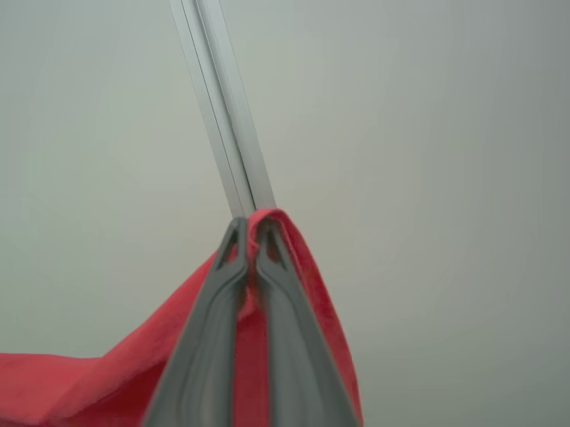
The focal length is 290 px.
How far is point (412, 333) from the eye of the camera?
0.447 meters

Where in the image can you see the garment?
(56, 379)

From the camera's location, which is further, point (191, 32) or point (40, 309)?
point (40, 309)

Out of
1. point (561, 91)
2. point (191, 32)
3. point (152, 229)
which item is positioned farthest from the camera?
point (152, 229)

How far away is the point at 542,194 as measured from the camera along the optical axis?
39.3 cm

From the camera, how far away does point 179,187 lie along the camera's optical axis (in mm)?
463

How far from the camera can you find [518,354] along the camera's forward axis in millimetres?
430

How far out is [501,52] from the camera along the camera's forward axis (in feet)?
1.210

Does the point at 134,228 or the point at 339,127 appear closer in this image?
the point at 339,127

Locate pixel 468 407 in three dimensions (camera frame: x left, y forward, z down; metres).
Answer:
(-0.277, 0.454, 0.294)

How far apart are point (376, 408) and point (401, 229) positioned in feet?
0.975

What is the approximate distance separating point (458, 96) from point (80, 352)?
78.8 cm

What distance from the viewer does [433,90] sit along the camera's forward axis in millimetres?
387

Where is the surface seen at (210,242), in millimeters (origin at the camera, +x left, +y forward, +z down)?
(122, 468, 47)

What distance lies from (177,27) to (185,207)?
27.9 centimetres

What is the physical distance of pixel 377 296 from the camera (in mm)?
445

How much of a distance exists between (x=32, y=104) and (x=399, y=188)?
0.647 metres

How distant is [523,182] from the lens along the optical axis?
1.290 feet
